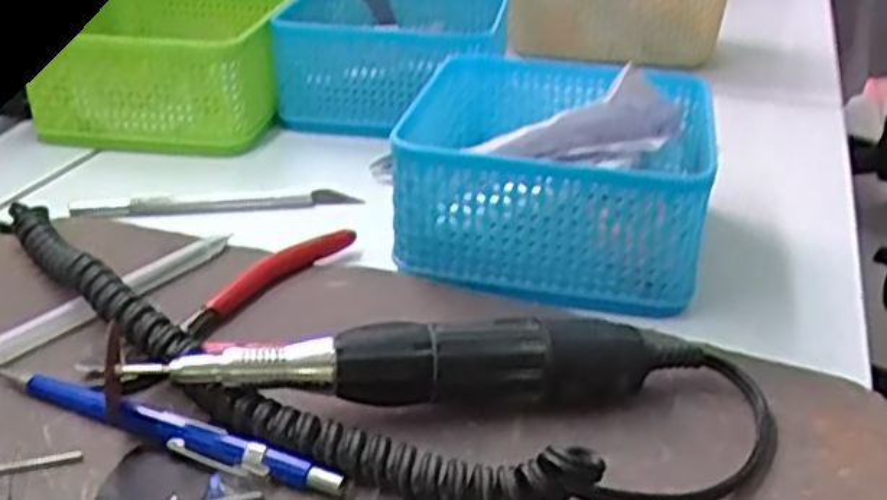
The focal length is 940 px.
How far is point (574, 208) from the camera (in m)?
0.394
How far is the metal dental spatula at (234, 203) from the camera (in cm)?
45.9
